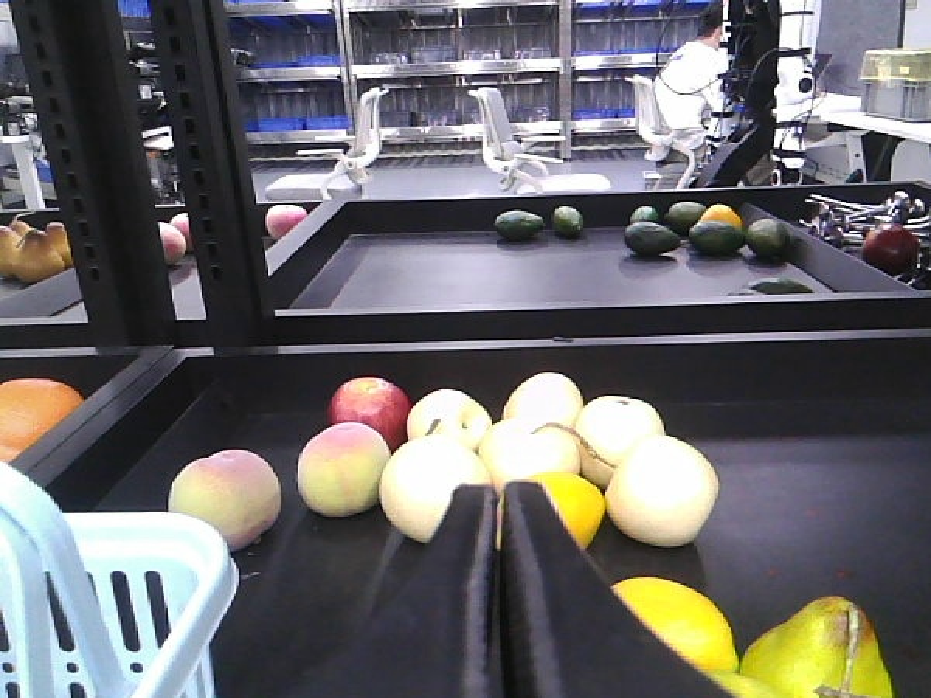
What would it take, sideways and vertically, for the arm to point at the basket near x=115, y=597? -> Left: 178 mm / down: 173 mm.
how far ahead of the gripper tips is the basket near x=115, y=597 along its axis -> 203 mm.
